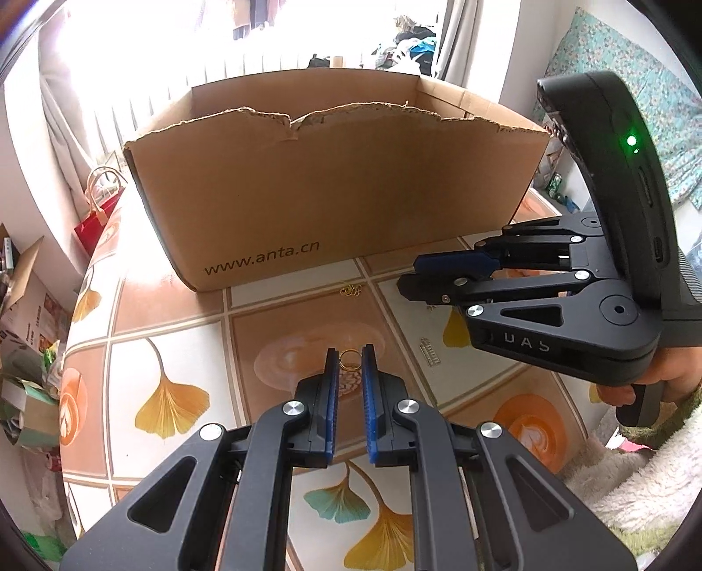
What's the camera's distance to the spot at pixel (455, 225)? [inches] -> In camera coordinates, the spot at pixel (455, 225) has a depth of 8 inches.
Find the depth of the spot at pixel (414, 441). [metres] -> In this image, the depth of the spot at pixel (414, 441) is roughly 0.07 metres.
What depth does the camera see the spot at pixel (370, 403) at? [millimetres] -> Looking through the camera, the spot at pixel (370, 403) is about 84 millimetres away.
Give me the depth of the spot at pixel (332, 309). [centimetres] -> The spot at pixel (332, 309) has a depth from the camera of 17 centimetres.
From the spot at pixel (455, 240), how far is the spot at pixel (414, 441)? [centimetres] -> From the spot at pixel (455, 240) to the spot at pixel (414, 441) it is 19 centimetres.
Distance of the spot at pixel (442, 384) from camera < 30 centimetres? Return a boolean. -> true
